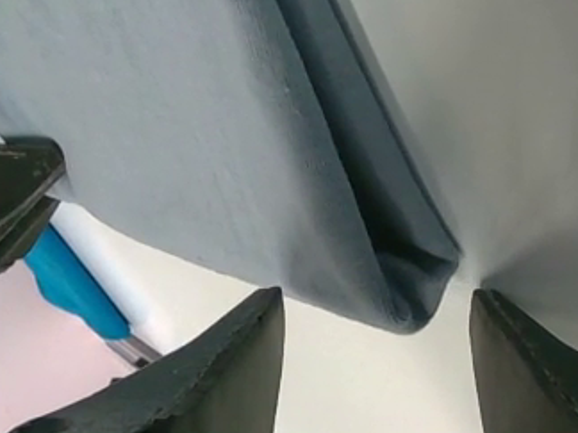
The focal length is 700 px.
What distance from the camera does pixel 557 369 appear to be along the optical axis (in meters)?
0.101

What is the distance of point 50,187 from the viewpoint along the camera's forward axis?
35.2 centimetres

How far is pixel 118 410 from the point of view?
0.091 meters

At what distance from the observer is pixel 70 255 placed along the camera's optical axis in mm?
631

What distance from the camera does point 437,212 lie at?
155 millimetres

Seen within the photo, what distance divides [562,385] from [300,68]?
0.095 metres

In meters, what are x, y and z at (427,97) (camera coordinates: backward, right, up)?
(-0.134, 0.027, 0.024)

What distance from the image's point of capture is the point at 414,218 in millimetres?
155

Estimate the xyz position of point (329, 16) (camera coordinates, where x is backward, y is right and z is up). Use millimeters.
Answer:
(-145, 9, 42)

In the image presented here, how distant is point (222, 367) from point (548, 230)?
0.067 m

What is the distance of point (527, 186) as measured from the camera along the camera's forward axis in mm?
127

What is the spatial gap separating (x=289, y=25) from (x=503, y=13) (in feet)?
0.194

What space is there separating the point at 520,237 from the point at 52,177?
0.261 m

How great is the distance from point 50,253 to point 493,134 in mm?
555

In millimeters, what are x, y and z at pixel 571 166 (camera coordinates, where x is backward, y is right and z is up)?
(-115, 49, 9)

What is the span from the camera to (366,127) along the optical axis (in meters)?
0.150

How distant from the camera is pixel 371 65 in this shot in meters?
0.141
